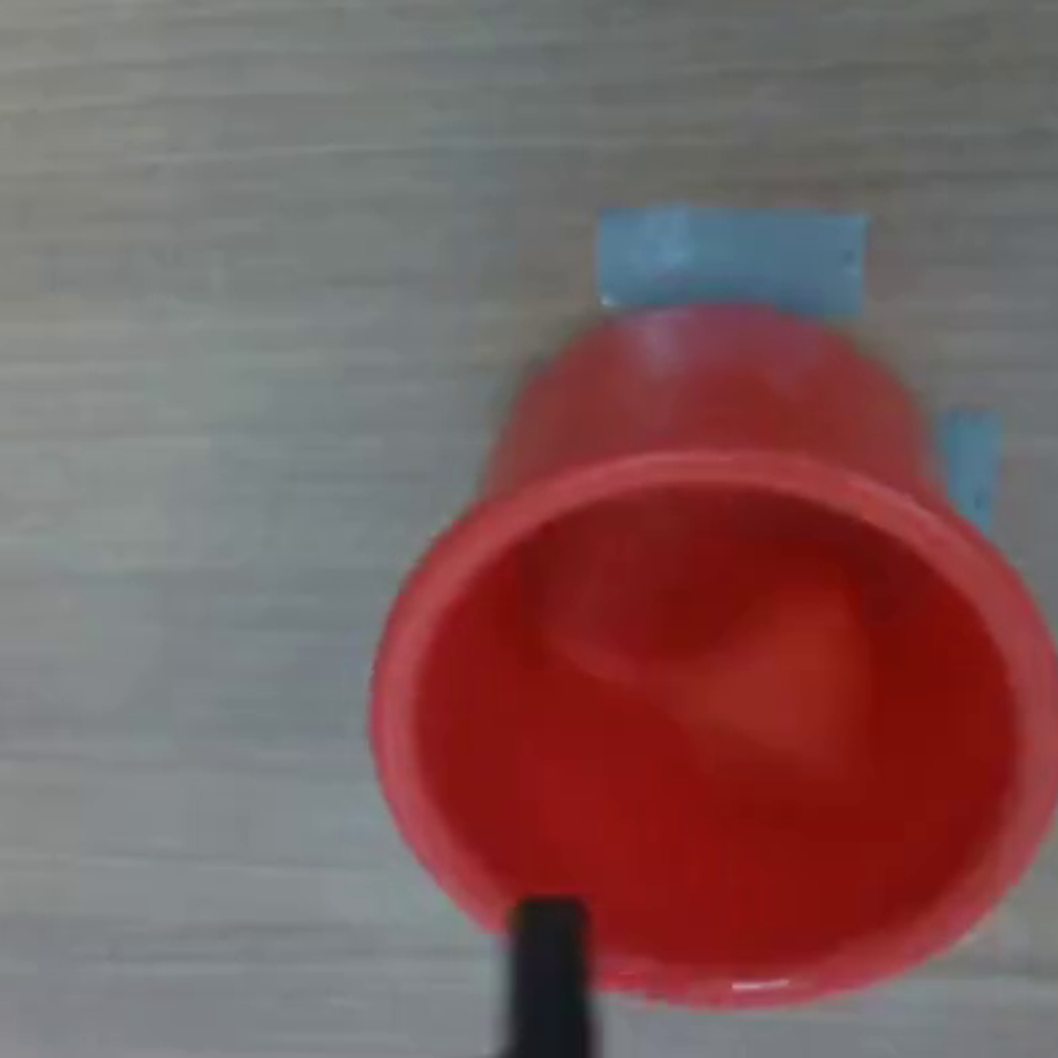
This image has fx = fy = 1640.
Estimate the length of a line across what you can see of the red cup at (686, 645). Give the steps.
Physical span ≈ 9.0 cm
Edges: (468, 512), (1031, 855)
Apparent span = √((1031 − 468)² + (855 − 512)²) = 659 px
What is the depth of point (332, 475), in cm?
30.0
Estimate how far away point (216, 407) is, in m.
0.297
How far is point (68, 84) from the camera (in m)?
0.274
